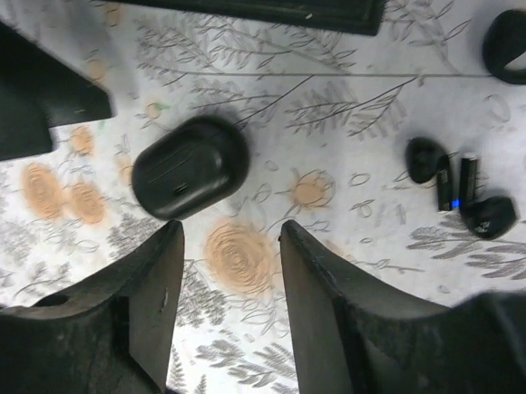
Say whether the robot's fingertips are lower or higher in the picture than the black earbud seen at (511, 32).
Lower.
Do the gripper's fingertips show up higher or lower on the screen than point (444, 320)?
Higher.
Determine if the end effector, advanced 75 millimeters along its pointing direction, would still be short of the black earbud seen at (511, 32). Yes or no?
No.
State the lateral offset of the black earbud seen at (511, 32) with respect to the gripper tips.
8.9 centimeters right.
